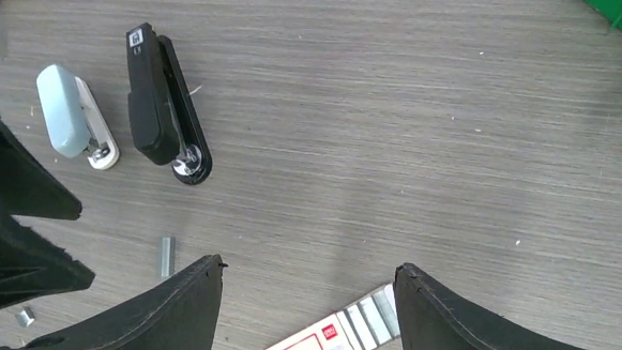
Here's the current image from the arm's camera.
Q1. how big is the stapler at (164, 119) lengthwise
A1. 146 mm

